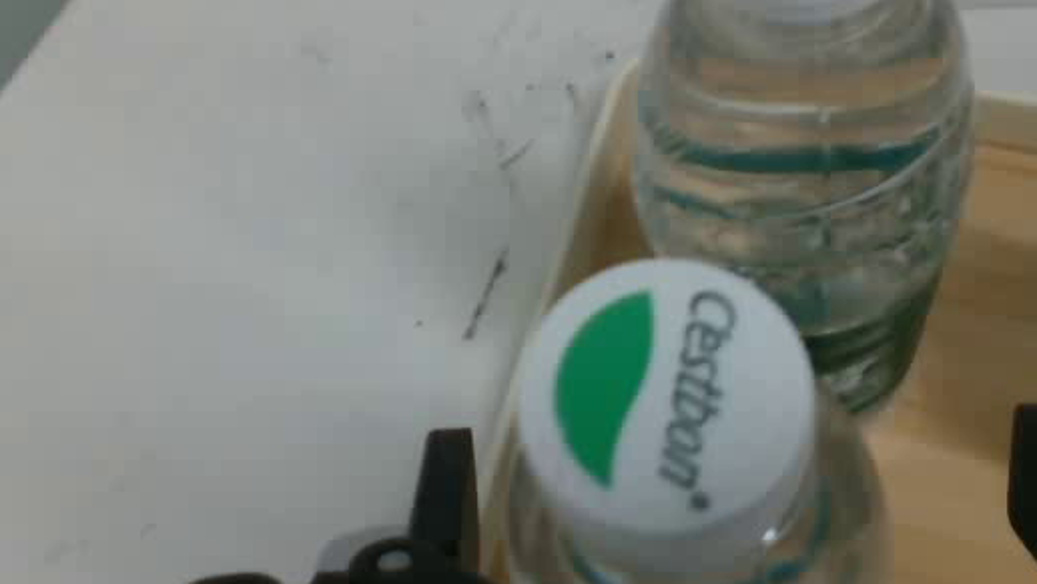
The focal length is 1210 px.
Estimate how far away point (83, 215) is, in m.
0.38
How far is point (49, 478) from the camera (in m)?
0.34
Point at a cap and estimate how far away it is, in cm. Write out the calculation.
Position in the image: (668, 394)
Opposite edges: (667, 261), (667, 572)
Size in pixels = 572 - 261 = 311 px
Physical size ≈ 3.4 cm
Distance = focal length · physical size / size in pixels = 1210 · 3.4 / 311 = 13.2 cm
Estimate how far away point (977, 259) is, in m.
0.33
